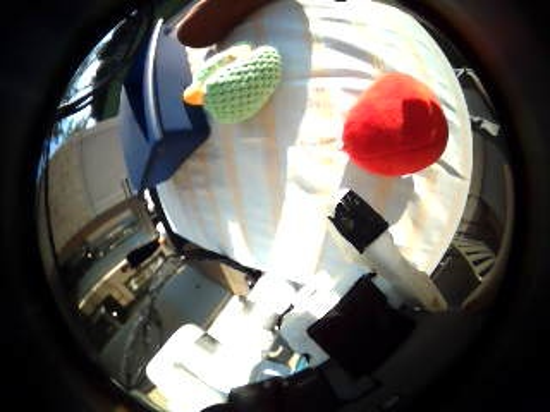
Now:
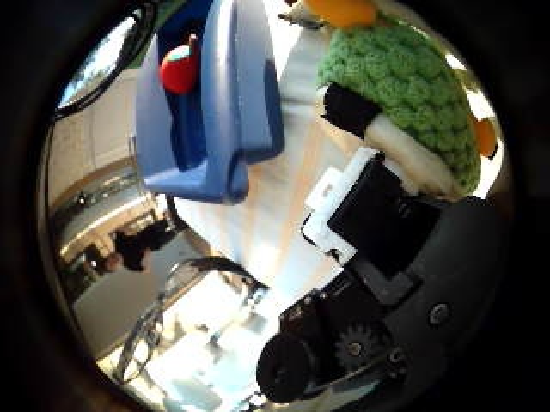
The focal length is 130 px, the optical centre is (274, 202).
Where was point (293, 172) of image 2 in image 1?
[221, 145]
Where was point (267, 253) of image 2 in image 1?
[234, 227]
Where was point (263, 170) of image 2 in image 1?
[205, 154]
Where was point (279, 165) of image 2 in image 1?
[212, 146]
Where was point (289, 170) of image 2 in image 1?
[220, 147]
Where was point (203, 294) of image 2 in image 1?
[229, 321]
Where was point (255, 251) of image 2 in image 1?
[227, 231]
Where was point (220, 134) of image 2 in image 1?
[149, 122]
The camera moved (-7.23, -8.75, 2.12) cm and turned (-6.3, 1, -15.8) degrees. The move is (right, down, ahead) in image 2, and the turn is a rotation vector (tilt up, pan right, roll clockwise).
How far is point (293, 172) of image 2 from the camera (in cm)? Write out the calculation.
Match in image 1: (221, 145)
Lens distortion: too large to triangulate
Depth: about 13.9 cm
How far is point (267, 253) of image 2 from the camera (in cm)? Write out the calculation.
Match in image 1: (234, 227)
Lens distortion: small
With the camera's turn undone = (234, 227) rotated by (6.3, -1, 15.8) degrees = (229, 201)
Disparity in y = 201 - 253 = -52 px
Pixels from centre = 201 - 202 = -1 px
Depth = (focal length * move down - pixels from centre * move ahead) / disparity = (130 * (-8.75) - (-1) * 2.12) / (-52) = (-1137.5 - (-2.12)) / (-52) = -1135.38 / (-52) = 21.8 cm
